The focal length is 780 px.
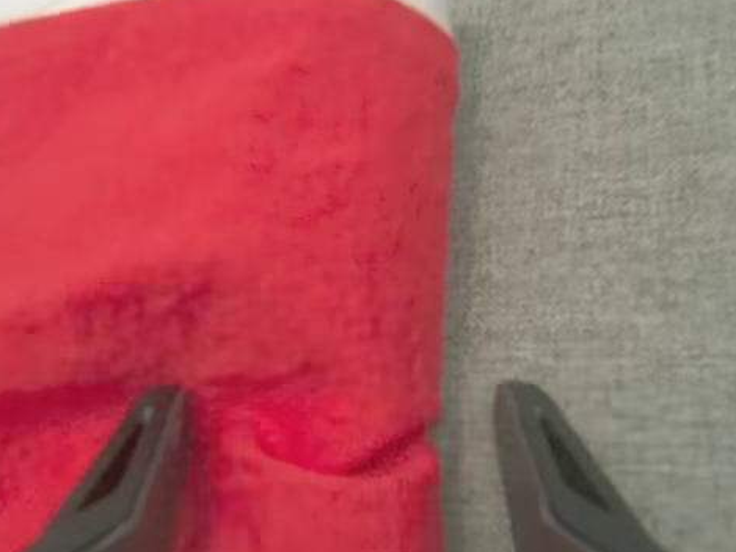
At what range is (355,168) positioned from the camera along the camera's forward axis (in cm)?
10.5

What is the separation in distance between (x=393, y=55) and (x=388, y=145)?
0.043 ft

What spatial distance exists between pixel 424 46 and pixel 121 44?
0.046 metres

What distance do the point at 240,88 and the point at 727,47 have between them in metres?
0.073

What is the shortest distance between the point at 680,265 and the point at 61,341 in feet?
0.278

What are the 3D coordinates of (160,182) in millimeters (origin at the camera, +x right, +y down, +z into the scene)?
(-29, -13, 107)

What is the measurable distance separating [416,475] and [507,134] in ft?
0.199

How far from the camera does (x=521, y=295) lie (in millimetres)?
115

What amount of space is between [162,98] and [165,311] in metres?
0.034

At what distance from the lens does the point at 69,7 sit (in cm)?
12.6

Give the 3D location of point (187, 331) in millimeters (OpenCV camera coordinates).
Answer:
(-24, 7, 101)

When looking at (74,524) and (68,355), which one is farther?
(68,355)

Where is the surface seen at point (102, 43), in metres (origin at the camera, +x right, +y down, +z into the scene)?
(-0.041, -0.036, 0.121)

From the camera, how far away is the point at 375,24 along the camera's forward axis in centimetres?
11.1

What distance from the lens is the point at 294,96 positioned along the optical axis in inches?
4.17

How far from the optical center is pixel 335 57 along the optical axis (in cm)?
10.8

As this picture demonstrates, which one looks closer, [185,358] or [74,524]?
[74,524]

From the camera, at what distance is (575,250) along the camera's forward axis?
116mm

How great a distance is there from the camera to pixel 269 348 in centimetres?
9.9

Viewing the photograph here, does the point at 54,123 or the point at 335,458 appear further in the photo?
the point at 54,123

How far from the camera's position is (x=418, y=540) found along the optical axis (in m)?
0.093
